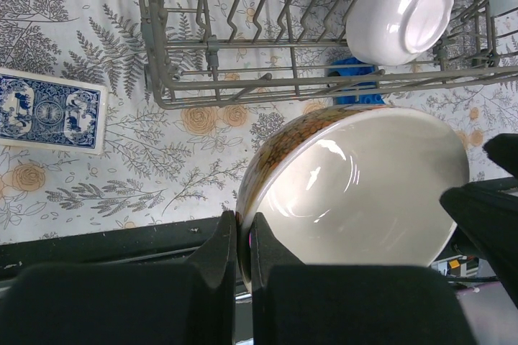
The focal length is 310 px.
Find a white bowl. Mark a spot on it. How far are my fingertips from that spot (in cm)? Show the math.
Where the fingertips would meet: at (247, 214), depth ≈ 14.9 cm
White bowl: at (395, 28), depth ≈ 28.4 cm
Ahead = object depth − fingertip depth = 28.4 − 14.9 = 13.5 cm
Right of the fingertips ≈ 13.5 cm
Down from the fingertips ≈ -15.5 cm
Distance = √(ahead² + right² + down²) = √(13.5² + 13.5² + (-15.5)²) = 24.6 cm
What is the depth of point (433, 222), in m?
0.164
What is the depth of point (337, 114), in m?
0.121
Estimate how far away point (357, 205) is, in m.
0.190
